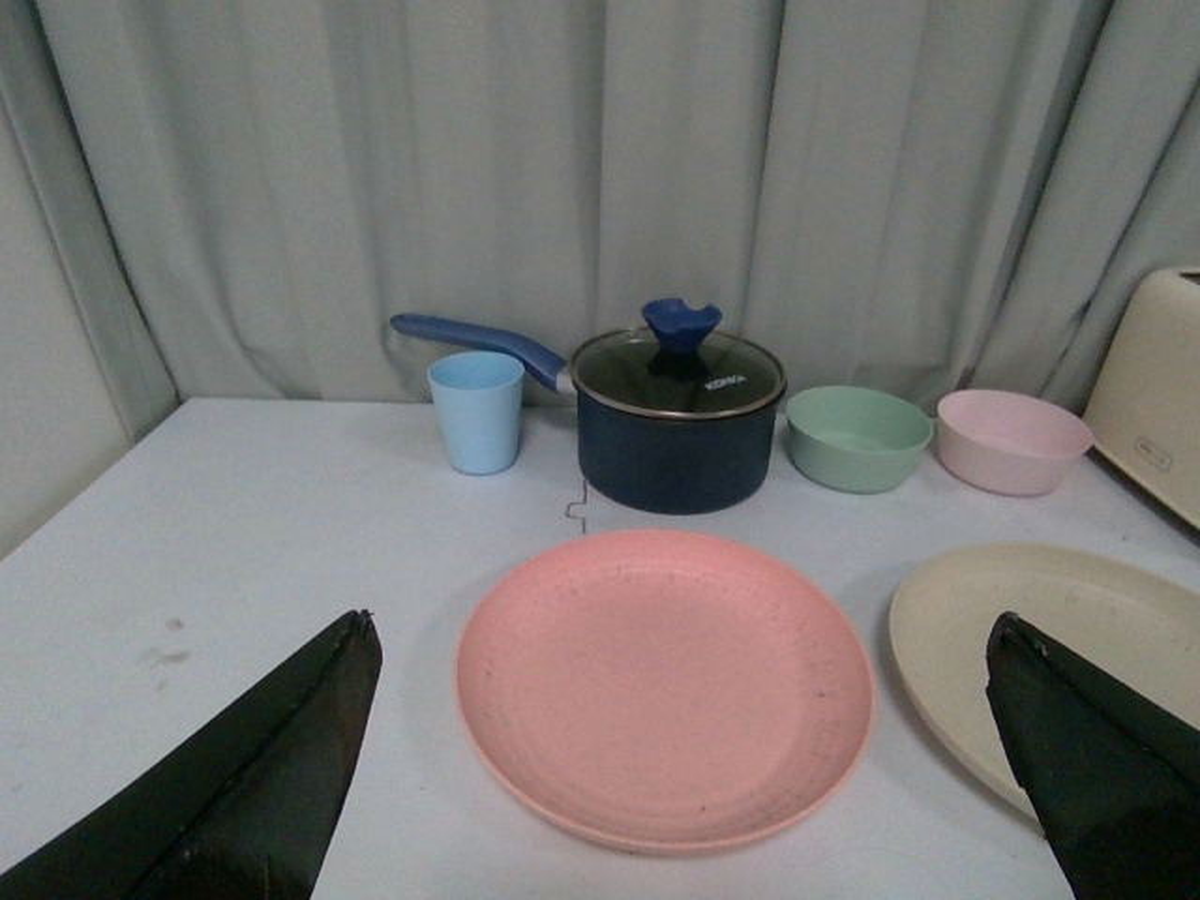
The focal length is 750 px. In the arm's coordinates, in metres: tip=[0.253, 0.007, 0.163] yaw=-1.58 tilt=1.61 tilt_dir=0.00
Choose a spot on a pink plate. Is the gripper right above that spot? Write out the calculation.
Pink plate: pixel (664, 685)
Spot straight below the gripper: below the image
Error right in the image ~ 0.036 m
Error up in the image ~ 0.241 m
Image right, in the arm's axes = (cos(yaw), sin(yaw)) = (cos(-1.58), sin(-1.58)) = (-0.009, -1.000)
Image up, in the arm's axes = (-sin(yaw), cos(yaw)) = (1.000, -0.009)
Move = error right * image right + error up * image up = 0.036 * (-0.009, -1.000) + 0.241 * (1.000, -0.009) = (0.241, -0.038) m
Goal = tip + move = (0.253, 0.007) + (0.241, -0.038) = (0.494, -0.031) m
Length of the move = sqrt(0.241**2 + (-0.038)**2) = 0.244 m
Lined up (within 0.02 m)? 0.244 >= 0.02, so no
